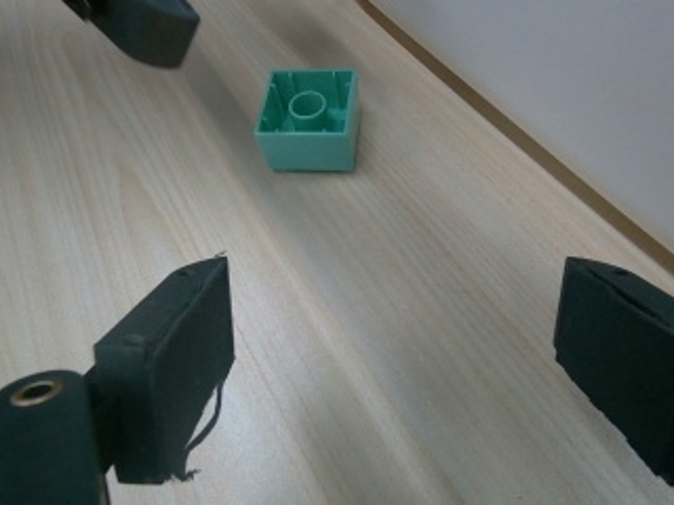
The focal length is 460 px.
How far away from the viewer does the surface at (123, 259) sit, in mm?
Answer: 164 millimeters or so.
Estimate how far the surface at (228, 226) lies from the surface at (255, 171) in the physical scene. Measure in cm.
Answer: It's about 2.5 centimeters.
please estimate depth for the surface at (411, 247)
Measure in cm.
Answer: Somewhere near 15.1 centimeters.
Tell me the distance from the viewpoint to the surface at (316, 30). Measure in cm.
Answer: Roughly 21.2 centimeters from the viewpoint.
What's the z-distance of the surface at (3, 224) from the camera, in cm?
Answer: I'd estimate 18.0 centimeters.
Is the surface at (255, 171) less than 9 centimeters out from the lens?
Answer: no
